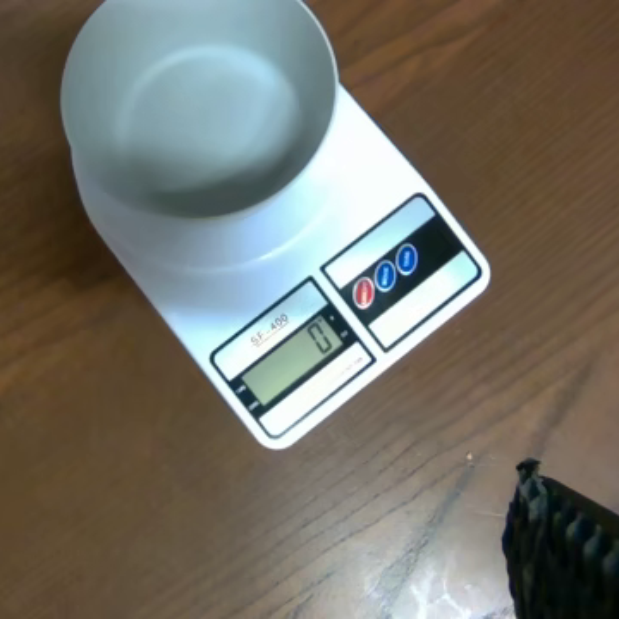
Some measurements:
To line up with the white scale at pixel 384,318, the gripper must shift right.
The left/right displacement of the pale bowl at pixel 195,126 relative to the tool tip is 27 mm to the left.
The estimated depth of the pale bowl at pixel 195,126 from the camera is 281 mm.
